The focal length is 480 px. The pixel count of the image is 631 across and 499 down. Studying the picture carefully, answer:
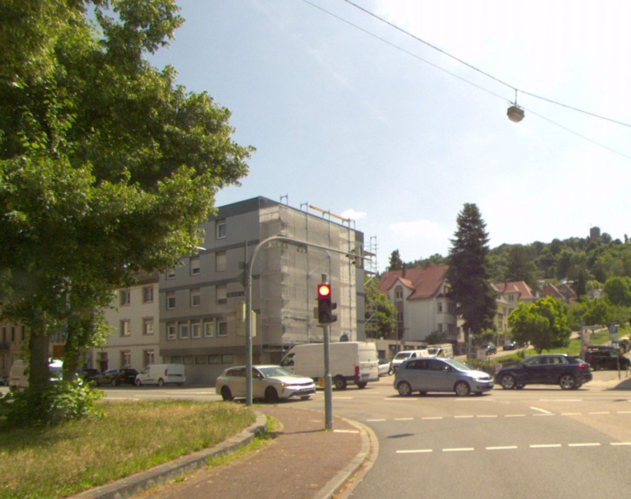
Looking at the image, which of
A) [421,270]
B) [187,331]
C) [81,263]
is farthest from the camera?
[421,270]

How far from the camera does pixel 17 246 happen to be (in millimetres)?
10882

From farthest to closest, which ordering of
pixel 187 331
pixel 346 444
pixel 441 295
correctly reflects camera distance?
pixel 441 295, pixel 187 331, pixel 346 444

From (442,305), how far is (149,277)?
65970 millimetres

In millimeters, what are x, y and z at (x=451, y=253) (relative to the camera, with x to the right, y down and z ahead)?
(19906, -73, 70689)

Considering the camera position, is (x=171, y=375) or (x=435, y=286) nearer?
(x=171, y=375)

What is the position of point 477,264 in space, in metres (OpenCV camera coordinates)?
(23.88, 1.52, 70.13)

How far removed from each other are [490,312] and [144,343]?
41897 mm

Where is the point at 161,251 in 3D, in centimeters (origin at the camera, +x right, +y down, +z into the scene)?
(-282, 14, 1117)

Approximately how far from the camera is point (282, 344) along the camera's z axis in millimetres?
40418

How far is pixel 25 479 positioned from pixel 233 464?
234 cm

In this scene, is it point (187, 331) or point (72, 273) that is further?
point (187, 331)

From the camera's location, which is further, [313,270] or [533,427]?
[313,270]

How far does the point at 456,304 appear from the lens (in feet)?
226

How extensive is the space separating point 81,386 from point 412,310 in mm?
60764

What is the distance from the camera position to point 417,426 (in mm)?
11058

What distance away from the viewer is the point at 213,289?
149 feet

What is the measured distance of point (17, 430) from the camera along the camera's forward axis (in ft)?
35.9

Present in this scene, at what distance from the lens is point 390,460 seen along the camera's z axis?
742cm

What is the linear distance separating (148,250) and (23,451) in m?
4.02

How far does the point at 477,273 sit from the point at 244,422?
61.5 m

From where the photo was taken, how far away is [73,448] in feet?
29.3

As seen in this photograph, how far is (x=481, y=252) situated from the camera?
67.8 m
